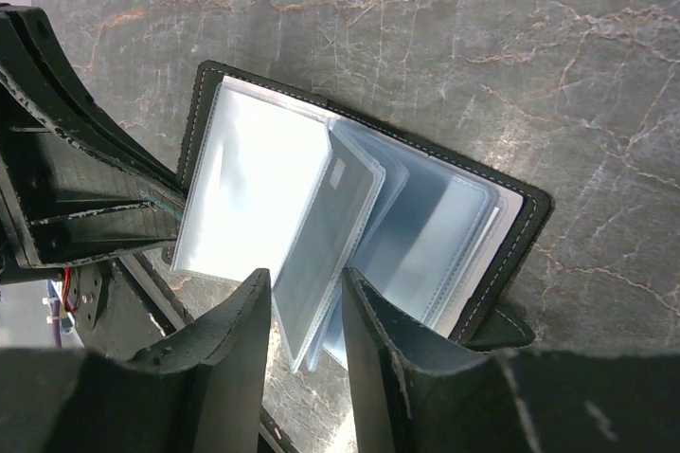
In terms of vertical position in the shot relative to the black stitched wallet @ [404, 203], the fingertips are further down.
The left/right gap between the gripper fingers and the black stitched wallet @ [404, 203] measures 4cm right.
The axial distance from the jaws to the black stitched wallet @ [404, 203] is 3cm.
